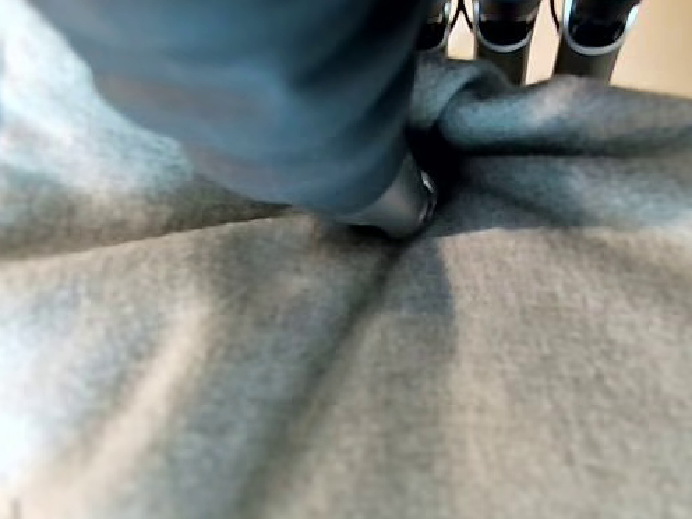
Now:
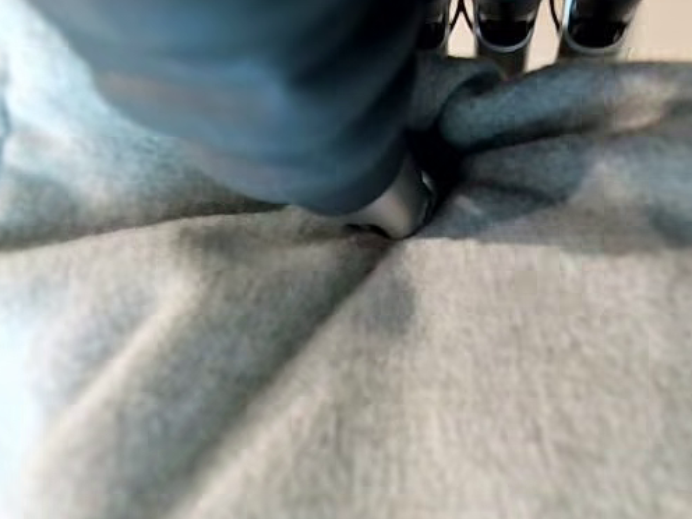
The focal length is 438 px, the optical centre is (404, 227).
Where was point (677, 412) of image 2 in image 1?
moved
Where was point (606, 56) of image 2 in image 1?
on the gripper
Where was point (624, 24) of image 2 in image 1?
on the gripper
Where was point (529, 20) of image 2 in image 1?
on the gripper
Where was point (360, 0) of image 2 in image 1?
on the gripper
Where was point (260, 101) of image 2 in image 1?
on the gripper
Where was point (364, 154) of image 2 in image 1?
on the gripper
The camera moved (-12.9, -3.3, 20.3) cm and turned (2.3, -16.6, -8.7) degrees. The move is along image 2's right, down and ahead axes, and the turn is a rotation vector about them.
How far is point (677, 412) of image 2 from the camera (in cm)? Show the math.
Match in image 1: it moved, so can't triangulate
Depth: about 6.2 cm
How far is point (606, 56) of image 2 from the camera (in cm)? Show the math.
Match in image 1: it moves with the camera, so can't triangulate
Depth: about 9.8 cm
